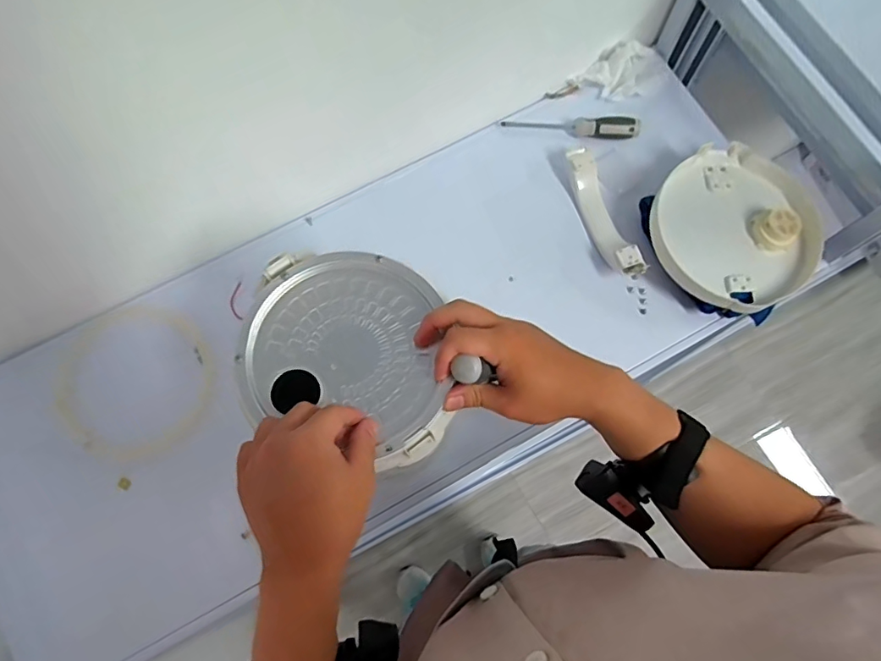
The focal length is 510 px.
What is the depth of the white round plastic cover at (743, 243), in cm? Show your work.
Opposite edges: (669, 173), (806, 284)
True size ≈ 22.2 cm
Size in pixels = √((806 − 669)² + (284 − 173)²) = 176 px
Distance from the camera = focal length × true size ÷ size in pixels = 510 × 22.2 ÷ 176 = 64.3 cm
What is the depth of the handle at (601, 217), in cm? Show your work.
Opposite edges: (568, 150), (630, 276)
True size ≈ 18.4 cm
Size in pixels = √((630 − 568)² + (276 − 150)²) = 140 px
Distance from the camera = focal length × true size ÷ size in pixels = 510 × 18.4 ÷ 140 = 67.0 cm
